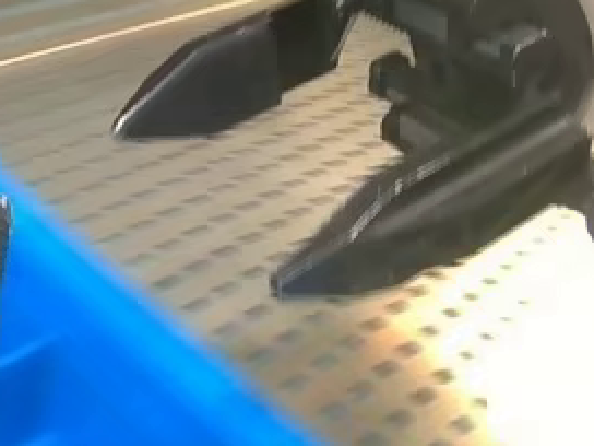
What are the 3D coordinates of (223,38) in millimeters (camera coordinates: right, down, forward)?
(-20, -50, 229)

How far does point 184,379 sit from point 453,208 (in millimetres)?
74

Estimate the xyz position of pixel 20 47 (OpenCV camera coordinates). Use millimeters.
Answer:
(-146, -93, 437)

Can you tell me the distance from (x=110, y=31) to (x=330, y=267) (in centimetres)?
34.7

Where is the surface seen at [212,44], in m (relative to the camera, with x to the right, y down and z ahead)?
(-0.023, -0.048, 0.228)

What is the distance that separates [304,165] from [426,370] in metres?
0.13

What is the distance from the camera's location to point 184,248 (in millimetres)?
332

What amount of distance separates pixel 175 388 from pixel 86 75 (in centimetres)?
28.0

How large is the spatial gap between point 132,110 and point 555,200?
0.11 m

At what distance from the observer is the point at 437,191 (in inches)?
7.34

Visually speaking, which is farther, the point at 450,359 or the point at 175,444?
the point at 450,359

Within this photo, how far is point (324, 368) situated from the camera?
295 mm

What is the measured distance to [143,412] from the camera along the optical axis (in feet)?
0.70

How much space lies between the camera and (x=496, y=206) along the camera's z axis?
0.19 m

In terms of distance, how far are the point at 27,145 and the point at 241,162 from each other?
9.7 centimetres

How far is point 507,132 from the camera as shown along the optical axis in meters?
0.20

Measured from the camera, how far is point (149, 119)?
227 millimetres

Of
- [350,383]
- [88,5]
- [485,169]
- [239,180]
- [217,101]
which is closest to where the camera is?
[485,169]

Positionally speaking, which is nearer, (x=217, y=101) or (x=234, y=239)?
(x=217, y=101)

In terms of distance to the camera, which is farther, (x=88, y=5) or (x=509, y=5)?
(x=88, y=5)

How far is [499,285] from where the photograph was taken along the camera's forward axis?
0.35 metres

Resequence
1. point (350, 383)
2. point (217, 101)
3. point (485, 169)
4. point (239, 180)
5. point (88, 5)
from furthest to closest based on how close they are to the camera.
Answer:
1. point (88, 5)
2. point (239, 180)
3. point (350, 383)
4. point (217, 101)
5. point (485, 169)

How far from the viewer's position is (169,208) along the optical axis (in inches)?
13.92
